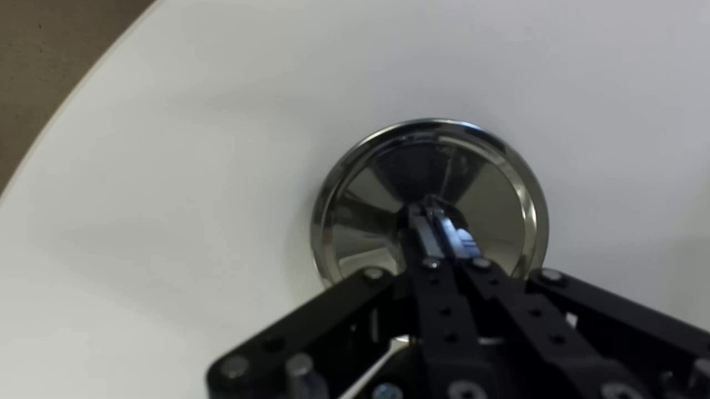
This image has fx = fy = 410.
### Is the round silver lid at (498, 194) farther from the camera than the surface at (405, 361), or is it the other way around?
a: the round silver lid at (498, 194)
b: the surface at (405, 361)
a: the round silver lid at (498, 194)

### Hey, which is nearer the camera, the surface at (8, 100) or the surface at (189, 304)?
a: the surface at (189, 304)
b: the surface at (8, 100)
a: the surface at (189, 304)

### How much distance separates the camera from the surface at (627, 108)?
a: 0.258 m
b: 0.180 m
b: 0.180 m

